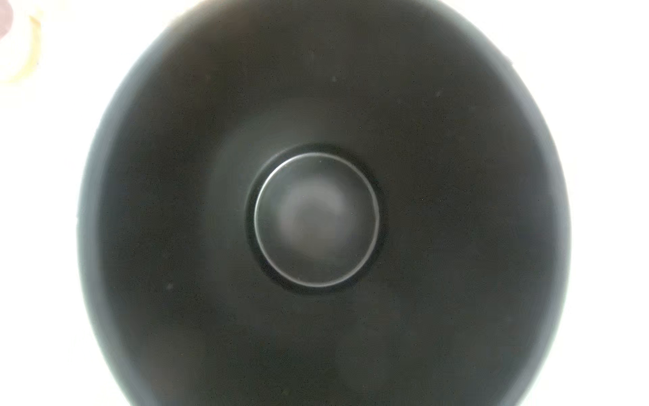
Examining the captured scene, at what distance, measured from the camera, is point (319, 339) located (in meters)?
0.083

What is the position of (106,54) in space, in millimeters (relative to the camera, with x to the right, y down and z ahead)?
(-135, -92, 145)

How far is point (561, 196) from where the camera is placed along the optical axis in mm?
68

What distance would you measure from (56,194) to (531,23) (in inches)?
12.90

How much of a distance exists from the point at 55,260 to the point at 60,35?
0.434ft

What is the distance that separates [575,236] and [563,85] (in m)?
0.092

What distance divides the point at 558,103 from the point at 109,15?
11.59 inches

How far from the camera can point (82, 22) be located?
5.69 inches

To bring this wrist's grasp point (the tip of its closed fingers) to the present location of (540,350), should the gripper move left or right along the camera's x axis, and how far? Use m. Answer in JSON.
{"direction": "right", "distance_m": 0.059}

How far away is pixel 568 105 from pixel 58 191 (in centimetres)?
33.3

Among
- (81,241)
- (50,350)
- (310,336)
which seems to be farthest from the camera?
(50,350)

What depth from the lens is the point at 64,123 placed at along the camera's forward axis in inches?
5.69

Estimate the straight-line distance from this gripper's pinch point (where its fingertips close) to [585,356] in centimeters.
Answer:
18.9

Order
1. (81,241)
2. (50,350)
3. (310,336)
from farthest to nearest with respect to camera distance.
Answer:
1. (50,350)
2. (310,336)
3. (81,241)

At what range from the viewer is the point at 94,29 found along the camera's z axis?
0.145 metres

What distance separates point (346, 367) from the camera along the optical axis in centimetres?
8.4

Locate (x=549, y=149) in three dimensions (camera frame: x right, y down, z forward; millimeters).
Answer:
(67, -16, 66)

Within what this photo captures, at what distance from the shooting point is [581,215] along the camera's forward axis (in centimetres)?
14.9

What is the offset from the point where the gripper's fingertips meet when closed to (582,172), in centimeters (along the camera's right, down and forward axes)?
(17.4, -7.3, 5.5)

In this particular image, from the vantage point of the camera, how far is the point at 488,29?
151 mm

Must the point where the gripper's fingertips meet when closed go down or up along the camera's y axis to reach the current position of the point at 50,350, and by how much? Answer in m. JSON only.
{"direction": "down", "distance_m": 0.032}

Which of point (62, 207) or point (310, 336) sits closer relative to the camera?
point (310, 336)

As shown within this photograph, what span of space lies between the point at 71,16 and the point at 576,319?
1.224 ft

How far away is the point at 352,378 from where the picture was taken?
0.079m

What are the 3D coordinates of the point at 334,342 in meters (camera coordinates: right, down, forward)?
(0.006, 0.052, 0.094)

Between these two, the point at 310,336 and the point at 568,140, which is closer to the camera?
the point at 310,336

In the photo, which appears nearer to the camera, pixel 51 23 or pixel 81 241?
pixel 81 241
